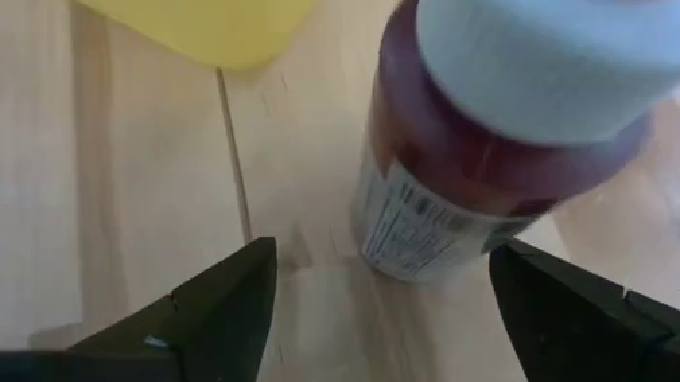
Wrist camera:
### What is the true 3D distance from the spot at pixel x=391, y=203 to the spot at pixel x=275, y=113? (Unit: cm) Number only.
7.7

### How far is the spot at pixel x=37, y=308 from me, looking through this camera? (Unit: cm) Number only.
11.6

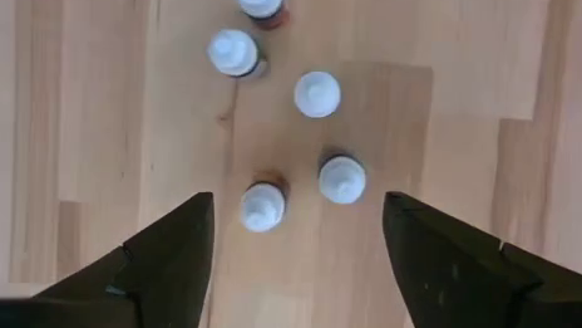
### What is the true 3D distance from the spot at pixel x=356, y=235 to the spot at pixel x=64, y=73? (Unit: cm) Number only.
16.3

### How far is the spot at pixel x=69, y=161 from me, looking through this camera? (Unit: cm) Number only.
20.0

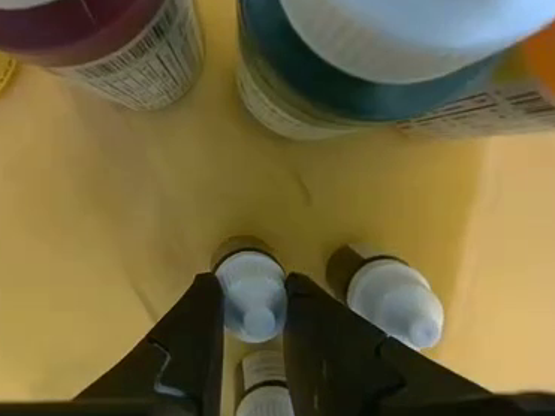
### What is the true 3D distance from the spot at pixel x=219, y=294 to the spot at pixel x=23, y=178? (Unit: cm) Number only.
7.3

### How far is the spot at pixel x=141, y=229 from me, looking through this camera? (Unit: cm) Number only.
13.4

